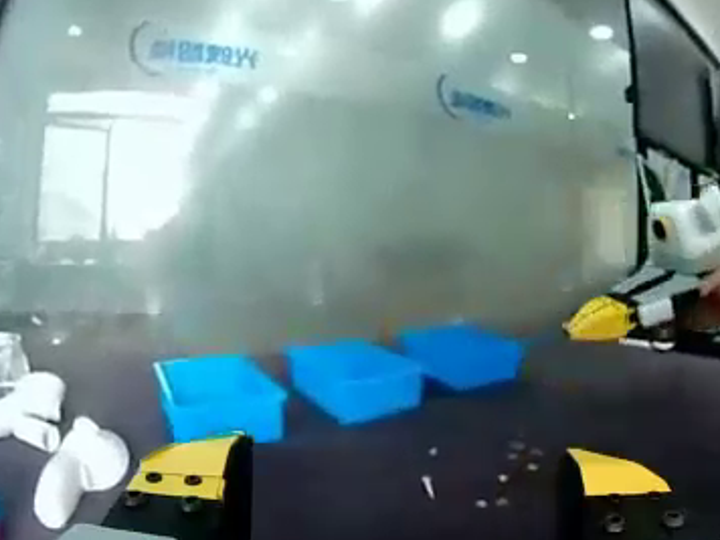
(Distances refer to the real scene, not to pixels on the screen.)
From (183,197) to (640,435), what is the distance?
28.65 inches

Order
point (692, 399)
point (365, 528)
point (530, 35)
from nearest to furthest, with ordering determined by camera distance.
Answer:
point (365, 528)
point (692, 399)
point (530, 35)

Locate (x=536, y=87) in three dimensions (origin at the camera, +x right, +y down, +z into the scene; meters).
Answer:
(0.474, -0.504, 1.031)

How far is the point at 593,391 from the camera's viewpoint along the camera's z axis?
502mm

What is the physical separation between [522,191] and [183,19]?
877 millimetres

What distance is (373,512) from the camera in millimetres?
287

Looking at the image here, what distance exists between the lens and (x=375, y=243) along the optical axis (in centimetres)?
84.4

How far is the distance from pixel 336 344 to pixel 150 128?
465mm

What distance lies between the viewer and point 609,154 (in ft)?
4.008

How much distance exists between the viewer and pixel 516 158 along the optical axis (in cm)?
101.0

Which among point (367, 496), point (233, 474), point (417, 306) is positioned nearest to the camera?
point (233, 474)

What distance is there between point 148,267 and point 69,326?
177 millimetres

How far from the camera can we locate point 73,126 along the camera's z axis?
56.3cm

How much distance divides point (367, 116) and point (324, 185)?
167mm

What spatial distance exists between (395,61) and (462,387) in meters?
0.659

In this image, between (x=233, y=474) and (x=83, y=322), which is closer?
(x=233, y=474)

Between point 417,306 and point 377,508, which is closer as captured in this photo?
point 377,508

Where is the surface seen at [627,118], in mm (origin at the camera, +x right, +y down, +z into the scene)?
(966, -563, 1278)

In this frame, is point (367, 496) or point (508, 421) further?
point (508, 421)

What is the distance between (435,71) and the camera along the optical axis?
2.865 ft

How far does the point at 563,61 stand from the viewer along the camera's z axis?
1.083 metres

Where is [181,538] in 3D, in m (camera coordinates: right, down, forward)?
(-0.037, 0.052, 0.067)

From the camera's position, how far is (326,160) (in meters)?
0.780
